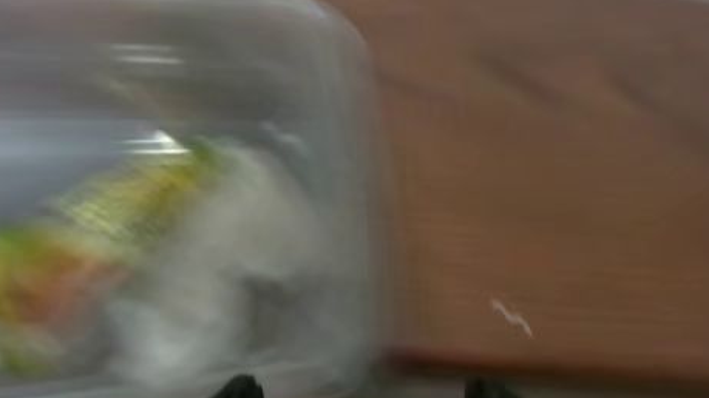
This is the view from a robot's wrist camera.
Seen from the camera, the spot at column 660, row 375 lies at a depth of 263mm.
Looking through the camera, the spot at column 393, row 130 is about 291mm away.
The Euclidean distance from the spot at column 51, row 293 to the spot at column 190, row 178 measures 76mm.
Between the spot at column 448, row 219 and the spot at column 51, row 293, the one that comes first in depth is the spot at column 51, row 293.
